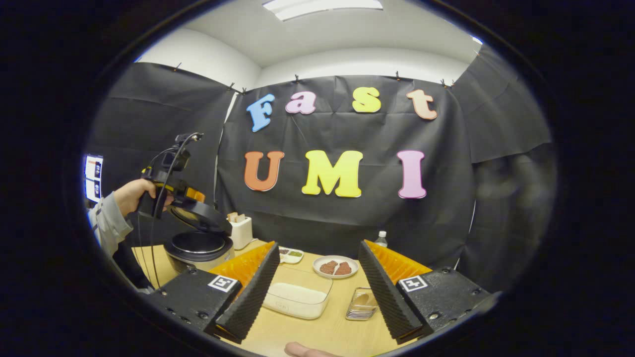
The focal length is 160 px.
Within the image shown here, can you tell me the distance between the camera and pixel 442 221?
67.2cm

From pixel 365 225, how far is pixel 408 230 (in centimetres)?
24.8

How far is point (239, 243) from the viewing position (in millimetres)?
660

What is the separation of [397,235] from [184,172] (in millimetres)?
1433

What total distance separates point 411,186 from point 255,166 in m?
0.964

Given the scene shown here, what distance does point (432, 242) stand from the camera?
2.232ft

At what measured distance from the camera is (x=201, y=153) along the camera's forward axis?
922 mm

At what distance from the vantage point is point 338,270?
1.808 ft

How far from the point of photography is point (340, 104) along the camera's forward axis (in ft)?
2.999

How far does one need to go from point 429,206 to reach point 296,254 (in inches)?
30.13

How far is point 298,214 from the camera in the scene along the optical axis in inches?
35.87

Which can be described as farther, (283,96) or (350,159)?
(283,96)

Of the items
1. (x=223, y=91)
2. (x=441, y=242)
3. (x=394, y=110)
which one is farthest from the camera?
(x=223, y=91)

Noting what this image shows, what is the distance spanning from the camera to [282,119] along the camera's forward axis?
1.008m

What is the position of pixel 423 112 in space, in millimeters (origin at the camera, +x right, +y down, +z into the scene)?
(671, -502, 749)

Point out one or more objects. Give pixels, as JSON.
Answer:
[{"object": "chopstick holder", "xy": [362, 304]}]

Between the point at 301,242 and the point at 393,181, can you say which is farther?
the point at 301,242

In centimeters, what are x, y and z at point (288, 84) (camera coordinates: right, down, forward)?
(-23.7, -87.8, 102.2)
